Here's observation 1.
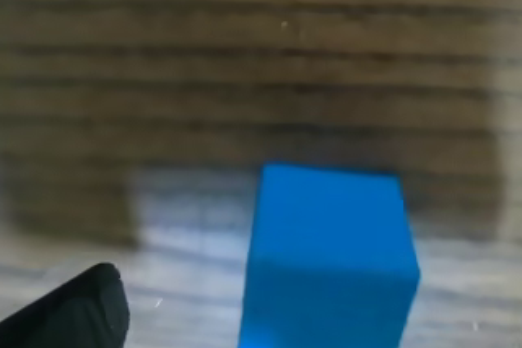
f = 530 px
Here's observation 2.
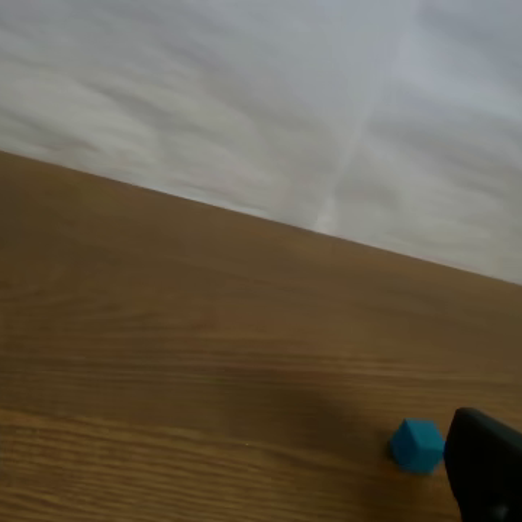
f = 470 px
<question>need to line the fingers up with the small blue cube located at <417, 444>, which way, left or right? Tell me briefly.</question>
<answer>Right, judging by the image.</answer>
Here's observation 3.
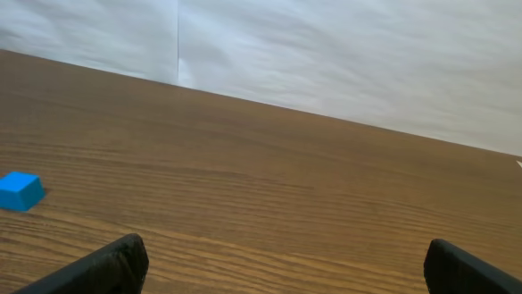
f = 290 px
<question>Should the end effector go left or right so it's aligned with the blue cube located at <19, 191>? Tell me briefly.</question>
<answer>That's left.</answer>
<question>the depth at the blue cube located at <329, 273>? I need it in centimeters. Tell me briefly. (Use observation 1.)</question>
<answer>It's roughly 8.0cm from the lens.</answer>
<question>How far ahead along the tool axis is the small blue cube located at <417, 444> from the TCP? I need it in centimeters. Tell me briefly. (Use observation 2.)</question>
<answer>Something like 17.9cm.</answer>
